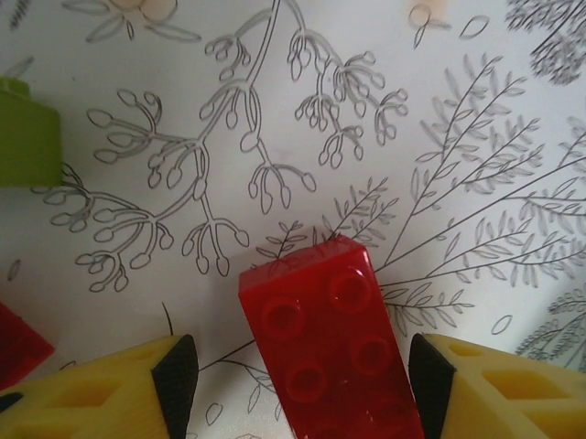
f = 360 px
(1) Which side of the red lego located at (330, 347) needs a block so the lime green lego located at (27, 133) can't slide sideways into it, left or right, from the camera's view? Format: JSON
Solution: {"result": "left"}
(2) If the photo is cropped starting at the upper edge, would the lime green lego located at (27, 133) be removed before the red lego located at (330, 347)? Format: JSON
Solution: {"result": "yes"}
(3) To slide the red lego located at (330, 347) horizontally in the image until it touches the lime green lego located at (27, 133), which way does the red lego located at (330, 347) move, left or right? Format: JSON
Solution: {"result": "left"}
